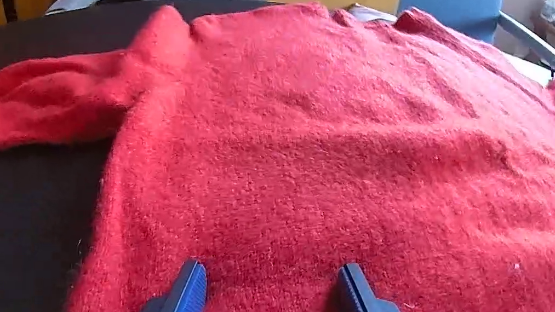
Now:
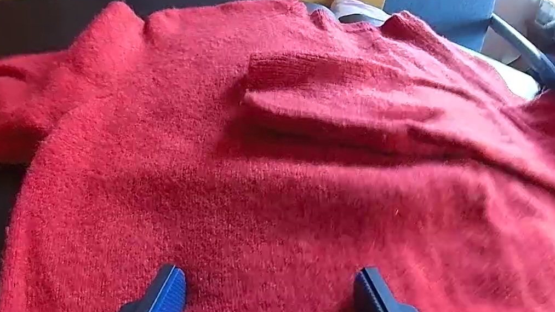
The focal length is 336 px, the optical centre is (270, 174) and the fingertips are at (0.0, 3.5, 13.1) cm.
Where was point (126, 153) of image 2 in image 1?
[203, 125]
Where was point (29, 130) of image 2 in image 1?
[110, 106]
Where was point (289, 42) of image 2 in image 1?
[320, 38]
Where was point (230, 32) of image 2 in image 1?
[268, 31]
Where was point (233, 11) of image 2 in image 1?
[265, 15]
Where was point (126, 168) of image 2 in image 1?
[206, 136]
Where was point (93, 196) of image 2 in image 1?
[179, 156]
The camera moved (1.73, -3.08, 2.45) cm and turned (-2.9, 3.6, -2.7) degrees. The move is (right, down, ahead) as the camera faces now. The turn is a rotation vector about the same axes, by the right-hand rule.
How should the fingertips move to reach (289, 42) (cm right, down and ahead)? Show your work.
In image 1: (320, 38)
Lens distortion: too large to triangulate
Depth ≈ 24.3 cm
Right of the camera ≈ 1.5 cm
Down from the camera ≈ -10.1 cm
From the fingertips = (right, down, depth) − fingertips = (1.5, -10.1, 24.3) − (0.0, 3.5, 13.1) = (1.5, -13.6, 11.2) cm
Is that point where the fingertips would close? no
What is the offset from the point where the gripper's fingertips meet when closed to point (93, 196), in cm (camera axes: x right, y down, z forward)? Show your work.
In image 1: (179, 156)
Lens distortion: significant, but it mostly cancels in the depth
Corrected for the turn = (179, 156) rotated by (2.9, -3.6, 2.7) degrees = (157, 133)
Parallax in x = 157 − 93 = 64 px
Pixels from centre = 157 − 270 = -113 px
Depth = (focal length × move right − pixels from centre × move ahead) ÷ parallax = (336 × 1.73 − (-113) × 2.45) ÷ 64 = (581.28 − (-276.85)) ÷ 64 = 858.13 ÷ 64 = 13.4 cm
Right of the camera ≈ -7.9 cm
Down from the camera ≈ 1.0 cm
From the fingertips = (right, down, depth) − fingertips = (-7.9, 1.0, 13.4) − (0.0, 3.5, 13.1) = (-7.9, -2.5, 0.3) cm
Is that point where the fingertips would close? no
